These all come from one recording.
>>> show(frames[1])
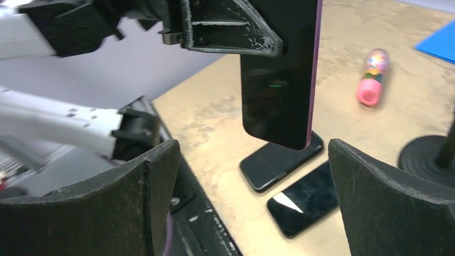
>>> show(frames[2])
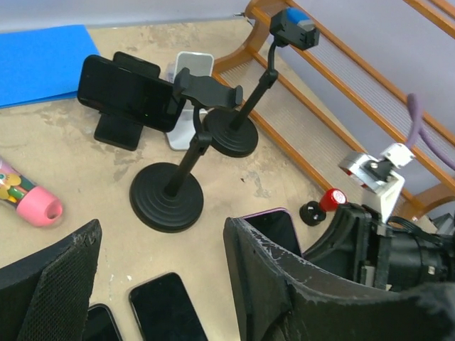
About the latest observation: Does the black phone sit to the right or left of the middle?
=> left
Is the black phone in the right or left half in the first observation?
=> right
